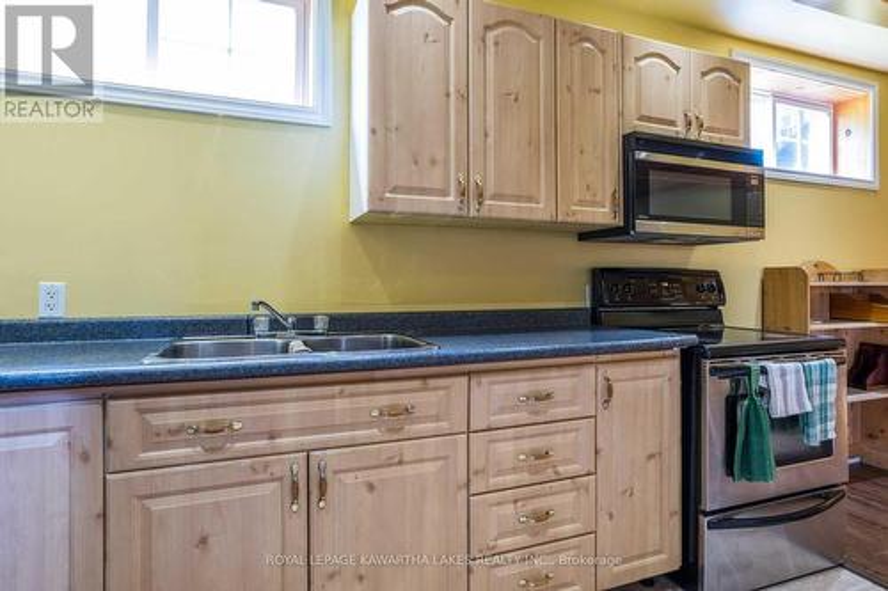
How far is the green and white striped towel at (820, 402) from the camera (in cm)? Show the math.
Edge pixels: (819, 359), (817, 445)
Physical span ≈ 33.3 cm
Span in the image = √((819 − 817)² + (445 − 359)²) = 86 px
Focal length ≈ 520 px
Distance = focal length × physical span ÷ span in the image = 520 × 33.3 ÷ 86 = 201.3 cm
